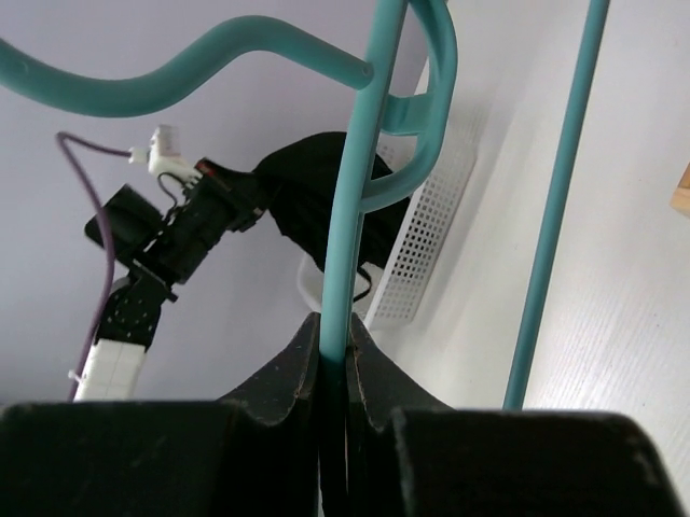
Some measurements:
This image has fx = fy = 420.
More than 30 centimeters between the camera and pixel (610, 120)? yep
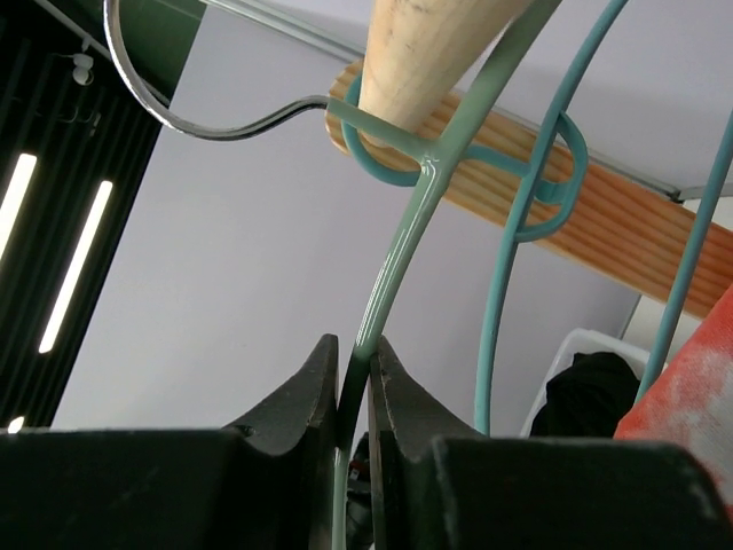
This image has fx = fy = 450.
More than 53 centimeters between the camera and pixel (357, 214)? yep
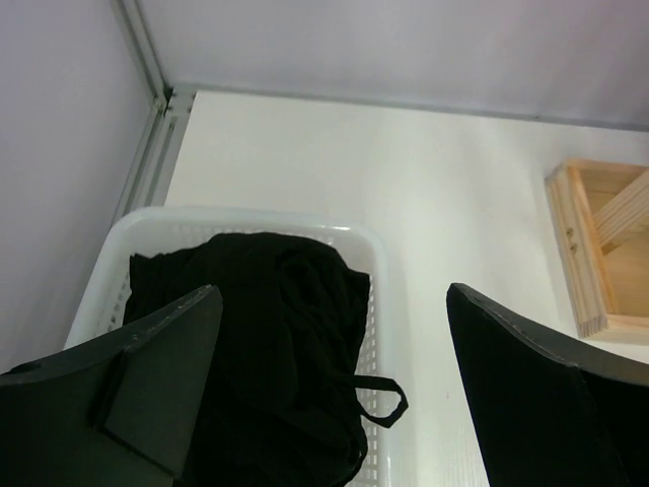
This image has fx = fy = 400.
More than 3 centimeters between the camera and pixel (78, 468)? yep
